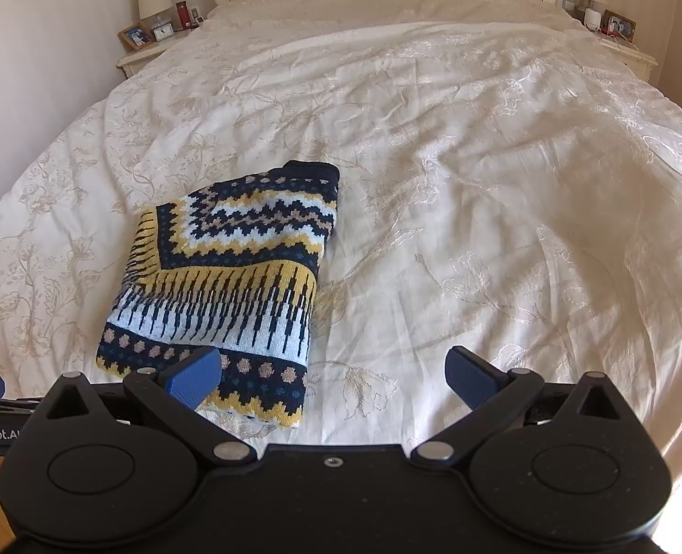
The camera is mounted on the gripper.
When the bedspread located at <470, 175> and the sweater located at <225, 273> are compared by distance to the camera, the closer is the sweater.
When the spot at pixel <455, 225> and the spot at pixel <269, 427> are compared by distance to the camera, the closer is the spot at pixel <269, 427>.
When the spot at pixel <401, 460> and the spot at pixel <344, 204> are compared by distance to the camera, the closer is the spot at pixel <401, 460>.
